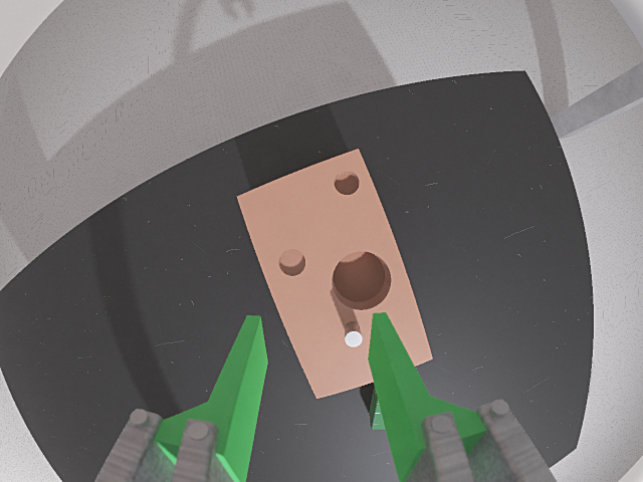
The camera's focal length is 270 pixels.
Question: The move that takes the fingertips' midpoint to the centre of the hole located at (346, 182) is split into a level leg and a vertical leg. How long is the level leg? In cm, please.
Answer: 8

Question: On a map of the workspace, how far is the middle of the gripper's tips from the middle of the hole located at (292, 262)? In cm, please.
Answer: 3

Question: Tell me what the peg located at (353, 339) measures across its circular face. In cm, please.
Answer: 1

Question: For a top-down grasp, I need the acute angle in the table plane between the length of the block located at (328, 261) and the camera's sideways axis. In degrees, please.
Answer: 69

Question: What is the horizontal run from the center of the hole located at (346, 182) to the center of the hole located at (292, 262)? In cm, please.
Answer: 7

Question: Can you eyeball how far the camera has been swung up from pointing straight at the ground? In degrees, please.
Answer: 4

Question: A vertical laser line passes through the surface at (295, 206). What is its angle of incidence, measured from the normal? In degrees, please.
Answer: 0

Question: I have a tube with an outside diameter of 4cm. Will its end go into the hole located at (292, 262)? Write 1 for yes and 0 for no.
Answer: 0

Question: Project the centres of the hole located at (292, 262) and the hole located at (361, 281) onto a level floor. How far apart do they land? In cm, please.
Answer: 5

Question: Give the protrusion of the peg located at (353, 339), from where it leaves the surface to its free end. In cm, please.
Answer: 2

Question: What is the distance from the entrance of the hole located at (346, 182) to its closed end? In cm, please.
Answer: 1

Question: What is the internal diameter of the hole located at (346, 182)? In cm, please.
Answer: 2

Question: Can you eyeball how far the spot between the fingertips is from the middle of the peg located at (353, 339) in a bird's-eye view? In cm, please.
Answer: 4

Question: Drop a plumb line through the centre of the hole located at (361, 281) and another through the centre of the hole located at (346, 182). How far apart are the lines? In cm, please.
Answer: 7

